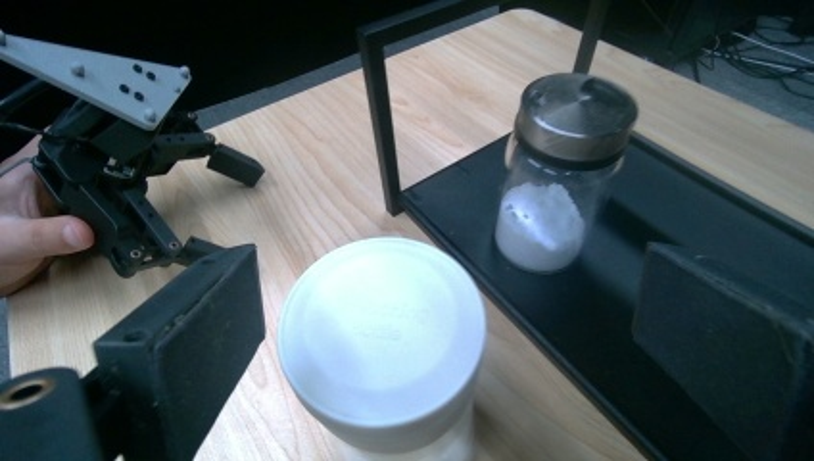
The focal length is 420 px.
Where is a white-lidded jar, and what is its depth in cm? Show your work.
Pixel: (384, 337)
Edge pixels: (277, 348), (484, 348)
Size in pixels = 484 - 277 = 207 px
True size ≈ 5.3 cm
Depth = focal length · true size / size in pixels = 420 · 5.3 / 207 = 10.8 cm
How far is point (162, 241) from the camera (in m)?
0.246
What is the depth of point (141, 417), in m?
0.060
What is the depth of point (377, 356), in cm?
10.4
